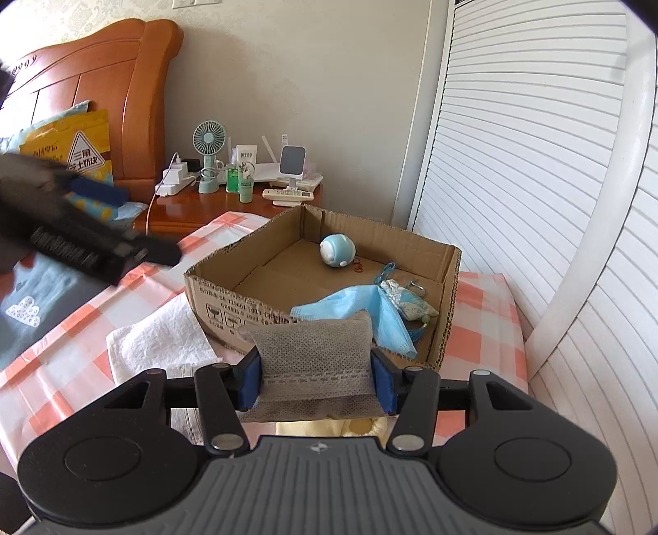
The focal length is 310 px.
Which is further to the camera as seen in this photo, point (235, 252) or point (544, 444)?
point (235, 252)

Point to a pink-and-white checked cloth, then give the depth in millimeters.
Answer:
(485, 329), 366 millimeters

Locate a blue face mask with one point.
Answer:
[370, 309]

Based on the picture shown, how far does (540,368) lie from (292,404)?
0.37 m

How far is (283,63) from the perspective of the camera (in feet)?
2.56

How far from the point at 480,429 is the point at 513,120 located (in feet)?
1.99

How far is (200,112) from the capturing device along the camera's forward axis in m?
0.85

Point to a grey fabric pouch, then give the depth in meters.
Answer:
(317, 362), 0.134 meters

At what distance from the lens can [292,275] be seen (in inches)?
16.16

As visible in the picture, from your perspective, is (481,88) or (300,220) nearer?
(300,220)

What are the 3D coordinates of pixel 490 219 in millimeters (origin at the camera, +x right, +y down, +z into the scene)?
(345, -128, 551)

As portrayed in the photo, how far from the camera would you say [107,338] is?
278 millimetres

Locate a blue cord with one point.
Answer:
(388, 269)

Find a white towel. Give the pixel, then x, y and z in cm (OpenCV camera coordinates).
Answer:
(161, 350), at (-16.5, 7.1, 28.1)

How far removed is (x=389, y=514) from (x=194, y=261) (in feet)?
1.47

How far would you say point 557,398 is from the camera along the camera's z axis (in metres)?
0.28

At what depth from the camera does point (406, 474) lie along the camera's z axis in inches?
1.99

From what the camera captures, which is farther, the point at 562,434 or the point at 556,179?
the point at 556,179

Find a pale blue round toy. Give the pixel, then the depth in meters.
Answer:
[337,250], 0.408 meters

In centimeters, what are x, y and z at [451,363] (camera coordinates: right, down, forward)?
(14.7, 9.2, 31.7)

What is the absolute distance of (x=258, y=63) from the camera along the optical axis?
0.78 metres

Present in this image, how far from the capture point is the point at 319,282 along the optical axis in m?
0.40

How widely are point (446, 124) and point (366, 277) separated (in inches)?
24.92
